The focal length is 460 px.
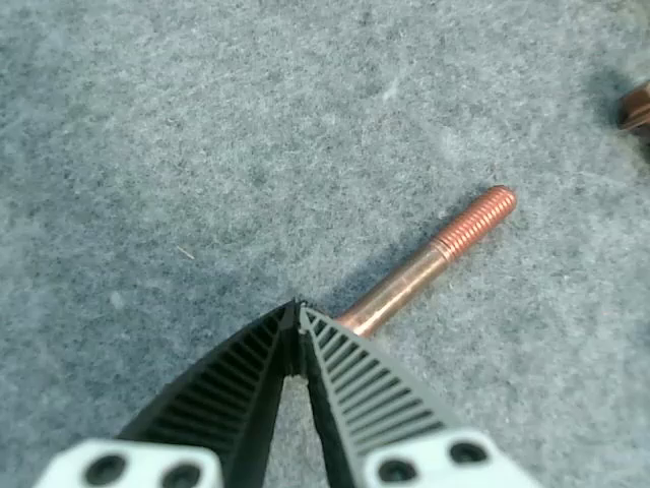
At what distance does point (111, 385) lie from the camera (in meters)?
0.13

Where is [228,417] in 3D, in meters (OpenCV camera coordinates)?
(-0.018, 0.033, 0.087)

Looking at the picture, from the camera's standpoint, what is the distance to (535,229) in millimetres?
139

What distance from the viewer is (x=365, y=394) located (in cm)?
8.9

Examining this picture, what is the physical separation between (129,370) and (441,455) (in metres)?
0.10

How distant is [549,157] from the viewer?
14.2cm

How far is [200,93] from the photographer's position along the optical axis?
144mm

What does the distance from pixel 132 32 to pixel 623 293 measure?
0.17 metres

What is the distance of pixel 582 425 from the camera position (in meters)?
0.13

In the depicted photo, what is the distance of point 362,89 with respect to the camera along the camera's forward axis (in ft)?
0.47

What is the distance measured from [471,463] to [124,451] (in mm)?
54

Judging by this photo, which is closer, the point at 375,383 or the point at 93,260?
the point at 375,383

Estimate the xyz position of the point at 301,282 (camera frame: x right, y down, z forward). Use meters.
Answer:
(-0.007, 0.011, 0.137)

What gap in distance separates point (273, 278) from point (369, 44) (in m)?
0.08

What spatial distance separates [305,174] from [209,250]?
37 millimetres

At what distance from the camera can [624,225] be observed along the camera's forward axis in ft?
0.46

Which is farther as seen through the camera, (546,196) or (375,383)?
(546,196)

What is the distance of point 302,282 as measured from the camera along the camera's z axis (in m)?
0.14

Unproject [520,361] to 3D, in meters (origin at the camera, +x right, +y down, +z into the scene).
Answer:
(0.057, 0.034, 0.135)

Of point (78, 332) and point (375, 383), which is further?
point (78, 332)

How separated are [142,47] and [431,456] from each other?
141 millimetres
